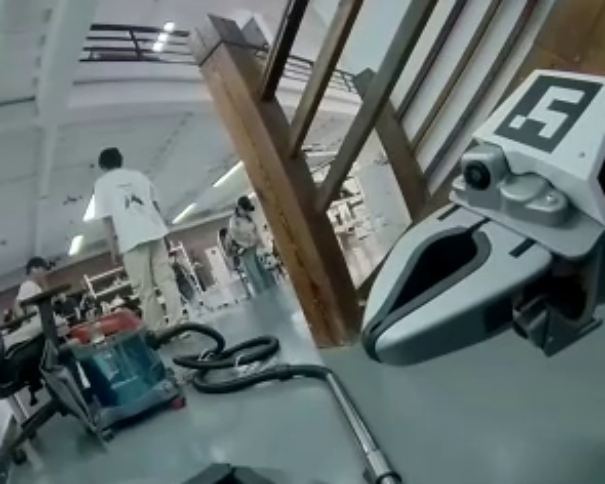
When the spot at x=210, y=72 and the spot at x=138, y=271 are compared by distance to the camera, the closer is the spot at x=210, y=72.
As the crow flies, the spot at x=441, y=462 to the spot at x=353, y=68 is 261.1 cm.
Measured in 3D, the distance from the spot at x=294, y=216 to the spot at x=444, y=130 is 157.3 cm.
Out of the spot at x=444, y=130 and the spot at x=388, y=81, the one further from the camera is the spot at x=444, y=130.
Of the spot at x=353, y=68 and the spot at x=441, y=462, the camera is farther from the spot at x=353, y=68.
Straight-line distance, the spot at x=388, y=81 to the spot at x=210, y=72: 64.7 cm.
